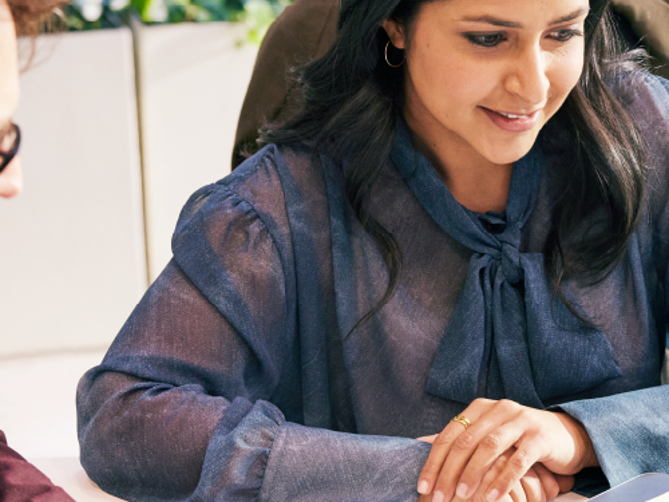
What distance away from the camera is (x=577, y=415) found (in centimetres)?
123

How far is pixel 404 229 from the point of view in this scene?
144 centimetres

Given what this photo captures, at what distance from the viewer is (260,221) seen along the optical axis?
1.39 metres

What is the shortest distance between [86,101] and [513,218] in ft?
6.84

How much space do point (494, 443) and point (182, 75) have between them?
7.96ft

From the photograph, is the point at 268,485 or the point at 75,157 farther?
the point at 75,157

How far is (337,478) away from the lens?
1153 millimetres

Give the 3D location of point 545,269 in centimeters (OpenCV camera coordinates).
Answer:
(25, 2, 141)

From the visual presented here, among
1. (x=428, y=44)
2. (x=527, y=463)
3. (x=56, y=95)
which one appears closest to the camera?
(x=527, y=463)

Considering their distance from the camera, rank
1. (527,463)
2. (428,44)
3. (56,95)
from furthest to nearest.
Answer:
1. (56,95)
2. (428,44)
3. (527,463)

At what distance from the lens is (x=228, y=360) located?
4.37ft

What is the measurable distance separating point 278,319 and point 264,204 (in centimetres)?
14

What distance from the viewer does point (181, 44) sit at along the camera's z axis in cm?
337

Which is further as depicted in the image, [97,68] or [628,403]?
[97,68]

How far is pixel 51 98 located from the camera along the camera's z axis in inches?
127

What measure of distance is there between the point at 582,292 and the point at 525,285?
3.0 inches

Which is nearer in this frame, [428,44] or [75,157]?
[428,44]

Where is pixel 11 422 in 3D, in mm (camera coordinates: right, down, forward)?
(-828, 439, 2942)

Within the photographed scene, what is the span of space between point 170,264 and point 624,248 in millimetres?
546

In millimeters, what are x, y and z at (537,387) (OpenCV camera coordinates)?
(245, 165, 1424)

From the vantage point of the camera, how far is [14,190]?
2.68 ft

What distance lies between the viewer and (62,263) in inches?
132

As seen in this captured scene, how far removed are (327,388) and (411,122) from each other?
14.3 inches
